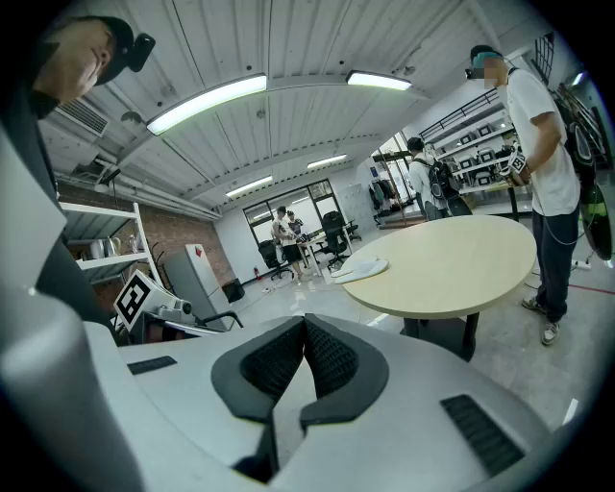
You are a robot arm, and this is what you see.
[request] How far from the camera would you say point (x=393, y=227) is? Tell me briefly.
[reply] 14.2 feet, roughly.
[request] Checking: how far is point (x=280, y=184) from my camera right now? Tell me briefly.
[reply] Maybe 16.1 feet.
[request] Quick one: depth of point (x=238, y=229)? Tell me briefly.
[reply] It's about 15.6 feet away.
